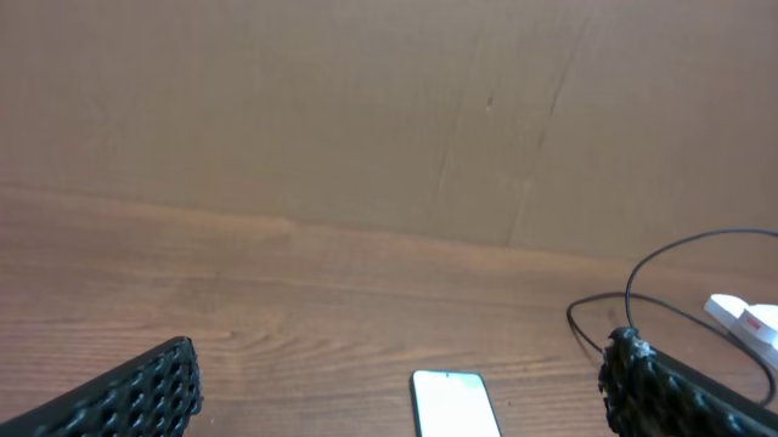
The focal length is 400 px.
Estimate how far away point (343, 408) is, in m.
0.358
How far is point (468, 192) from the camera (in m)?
0.647
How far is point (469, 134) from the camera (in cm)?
60.5
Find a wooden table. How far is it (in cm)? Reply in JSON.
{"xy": [304, 291], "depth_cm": 49.0}
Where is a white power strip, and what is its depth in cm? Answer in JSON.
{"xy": [748, 318], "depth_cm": 54.6}
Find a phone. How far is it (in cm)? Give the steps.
Pixel: (454, 402)
Edges: (412, 403), (491, 403)
Apparent size = 491 - 412 = 79 px
Physical size: about 7.8 cm
Distance from the camera = focal length * physical size / apparent size = 400 * 7.8 / 79 = 39.5 cm
